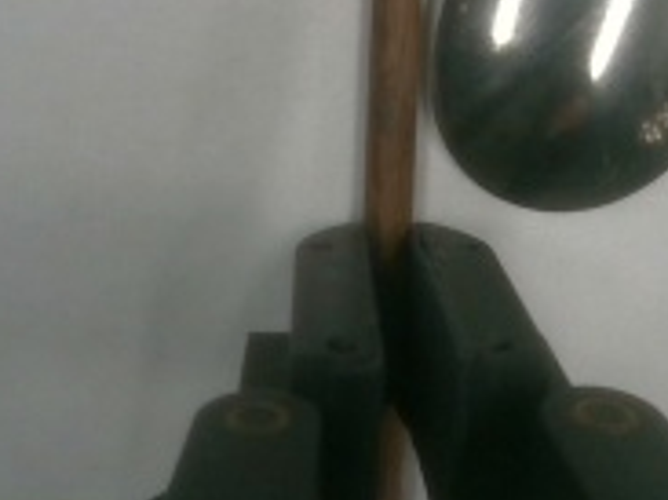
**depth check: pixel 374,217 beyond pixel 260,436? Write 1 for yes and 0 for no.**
1

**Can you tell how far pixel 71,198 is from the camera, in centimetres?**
10.7 centimetres

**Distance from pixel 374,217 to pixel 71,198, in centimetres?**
4.1 centimetres

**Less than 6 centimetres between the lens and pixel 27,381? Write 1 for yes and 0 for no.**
0

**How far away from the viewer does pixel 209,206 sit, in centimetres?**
10.7 centimetres

